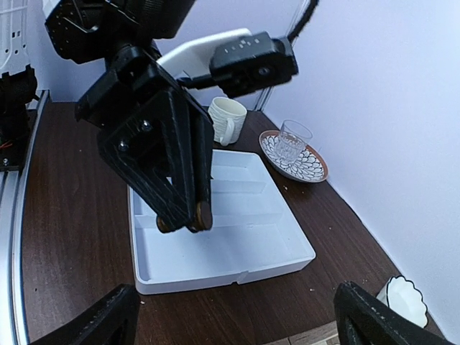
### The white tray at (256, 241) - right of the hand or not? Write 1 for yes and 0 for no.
1

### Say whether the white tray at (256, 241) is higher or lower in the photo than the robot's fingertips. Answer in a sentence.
The white tray at (256, 241) is higher in the photo.

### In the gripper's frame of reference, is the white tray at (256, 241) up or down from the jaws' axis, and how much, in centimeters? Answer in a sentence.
Shift 18.4 cm down.

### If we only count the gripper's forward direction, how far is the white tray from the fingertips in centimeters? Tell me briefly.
About 25.8 cm.

